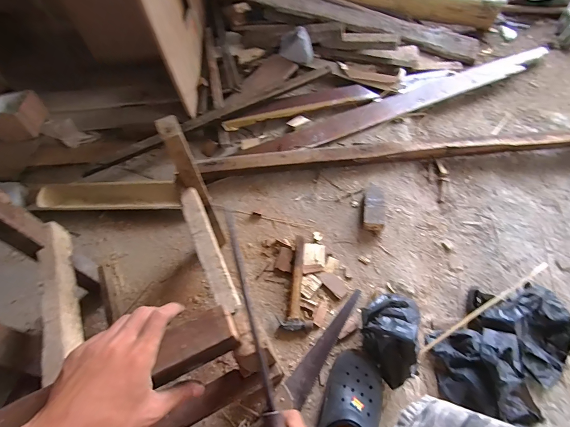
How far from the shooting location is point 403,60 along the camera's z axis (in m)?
1.236

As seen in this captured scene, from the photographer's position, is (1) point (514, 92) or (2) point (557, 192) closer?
(2) point (557, 192)

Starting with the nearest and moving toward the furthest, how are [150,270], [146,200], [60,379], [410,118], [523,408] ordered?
[60,379], [523,408], [150,270], [146,200], [410,118]

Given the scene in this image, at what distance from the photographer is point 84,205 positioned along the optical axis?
1.003 meters

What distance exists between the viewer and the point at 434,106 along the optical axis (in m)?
1.194

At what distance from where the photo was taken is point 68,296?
58.1cm

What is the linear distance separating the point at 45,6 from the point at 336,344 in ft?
5.031

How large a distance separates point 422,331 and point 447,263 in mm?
215

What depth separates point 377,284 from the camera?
0.821 metres

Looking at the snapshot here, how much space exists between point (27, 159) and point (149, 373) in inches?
46.06

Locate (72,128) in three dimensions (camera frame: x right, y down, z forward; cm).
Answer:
(-79.2, -31.7, 116.8)

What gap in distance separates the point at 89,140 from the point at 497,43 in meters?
1.755

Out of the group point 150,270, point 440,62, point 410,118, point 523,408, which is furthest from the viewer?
point 440,62

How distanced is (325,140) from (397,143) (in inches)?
9.30

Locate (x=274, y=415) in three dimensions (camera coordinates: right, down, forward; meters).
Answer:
(-0.011, 0.203, 0.314)

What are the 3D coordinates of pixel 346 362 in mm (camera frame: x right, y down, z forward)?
(133, 323, 680)

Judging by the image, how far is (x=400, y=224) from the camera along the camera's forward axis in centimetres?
90.6

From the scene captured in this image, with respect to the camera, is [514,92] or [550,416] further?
[514,92]

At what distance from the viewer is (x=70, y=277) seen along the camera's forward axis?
2.005 feet

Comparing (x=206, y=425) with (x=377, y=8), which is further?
(x=377, y=8)

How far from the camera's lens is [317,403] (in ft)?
2.267

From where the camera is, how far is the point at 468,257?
0.878 meters

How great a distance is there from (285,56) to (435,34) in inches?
24.84
